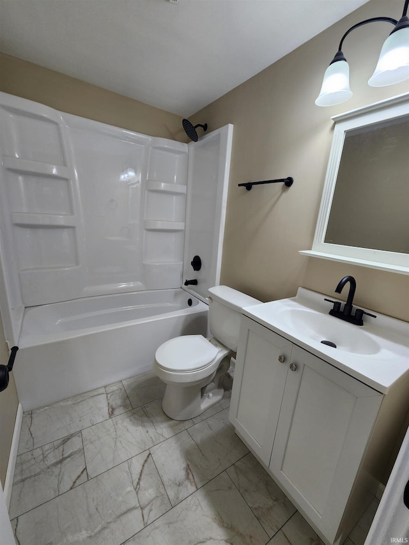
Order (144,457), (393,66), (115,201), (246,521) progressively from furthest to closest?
(115,201) > (144,457) > (246,521) > (393,66)

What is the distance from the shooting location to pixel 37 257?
6.14ft

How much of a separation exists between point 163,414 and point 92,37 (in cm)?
242

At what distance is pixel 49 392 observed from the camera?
147 centimetres

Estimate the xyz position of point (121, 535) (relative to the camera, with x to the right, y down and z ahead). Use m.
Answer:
(-0.35, 1.10, 0.92)

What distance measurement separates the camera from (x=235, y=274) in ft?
6.07

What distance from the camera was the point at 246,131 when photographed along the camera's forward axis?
5.42 feet

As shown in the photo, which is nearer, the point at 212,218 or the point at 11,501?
the point at 11,501

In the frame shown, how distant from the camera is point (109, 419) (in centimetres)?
142

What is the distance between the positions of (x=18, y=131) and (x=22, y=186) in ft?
1.27

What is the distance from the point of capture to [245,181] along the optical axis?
1682 millimetres

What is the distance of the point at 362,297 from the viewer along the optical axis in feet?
3.56

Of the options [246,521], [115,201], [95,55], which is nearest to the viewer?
[246,521]

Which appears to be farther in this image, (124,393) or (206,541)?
(124,393)

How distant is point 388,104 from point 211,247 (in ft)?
4.65

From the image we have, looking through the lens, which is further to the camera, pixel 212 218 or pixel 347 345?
pixel 212 218

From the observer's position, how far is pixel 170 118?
7.32ft

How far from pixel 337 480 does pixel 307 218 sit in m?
1.18

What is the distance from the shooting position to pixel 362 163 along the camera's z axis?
1051 mm

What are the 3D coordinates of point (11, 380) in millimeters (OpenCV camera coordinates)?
(-1129, 630, 1280)

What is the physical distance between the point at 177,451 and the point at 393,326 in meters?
1.29

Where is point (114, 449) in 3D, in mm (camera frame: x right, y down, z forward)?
(-507, 1000, 1239)

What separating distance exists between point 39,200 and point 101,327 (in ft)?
3.86
